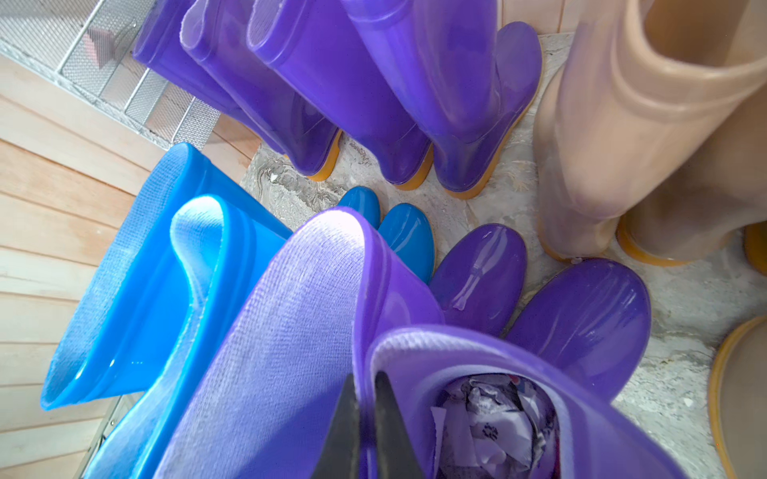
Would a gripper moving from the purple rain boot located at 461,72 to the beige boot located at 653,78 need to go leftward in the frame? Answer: no
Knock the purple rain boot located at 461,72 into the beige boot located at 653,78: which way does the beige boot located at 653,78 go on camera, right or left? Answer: right
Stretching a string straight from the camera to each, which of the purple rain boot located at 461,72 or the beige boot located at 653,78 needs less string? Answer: the beige boot
